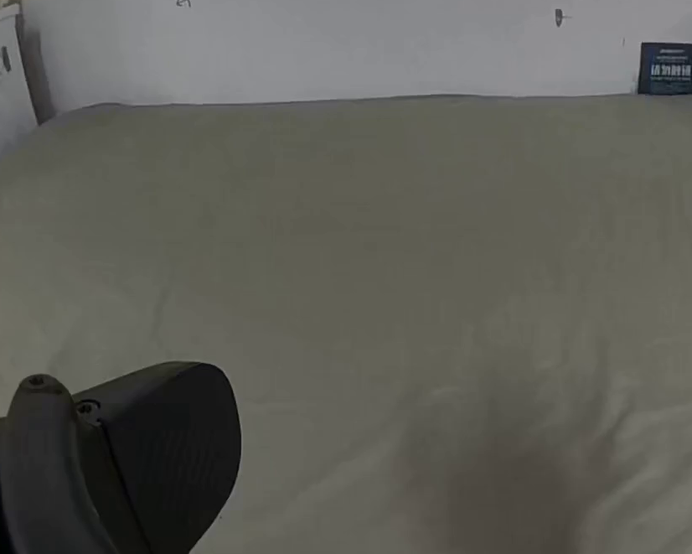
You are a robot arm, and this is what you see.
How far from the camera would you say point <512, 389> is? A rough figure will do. 0.41 m
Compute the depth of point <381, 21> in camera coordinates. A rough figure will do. 1.02 m
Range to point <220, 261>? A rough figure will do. 0.63 m
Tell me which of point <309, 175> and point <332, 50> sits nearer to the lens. point <309, 175>
